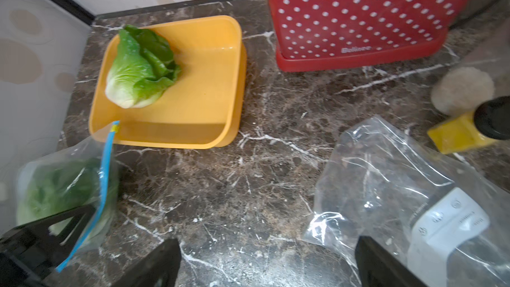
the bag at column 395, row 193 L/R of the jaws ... Right.
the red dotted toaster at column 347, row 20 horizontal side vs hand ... Right.
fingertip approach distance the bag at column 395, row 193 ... 7 inches.
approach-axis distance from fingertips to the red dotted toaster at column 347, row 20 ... 9 inches.
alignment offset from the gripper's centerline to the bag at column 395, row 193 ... 8 inches right / 5 inches down.
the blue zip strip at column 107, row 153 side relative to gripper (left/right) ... Left.
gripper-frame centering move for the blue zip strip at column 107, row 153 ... 13 inches left / 4 inches down.
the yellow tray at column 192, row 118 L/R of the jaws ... Left.
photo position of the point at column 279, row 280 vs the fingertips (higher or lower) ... Lower.
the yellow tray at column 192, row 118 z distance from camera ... 17 inches.
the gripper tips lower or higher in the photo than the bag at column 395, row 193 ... Lower.
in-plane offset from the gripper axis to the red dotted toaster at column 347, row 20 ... 4 inches right / 4 inches up.
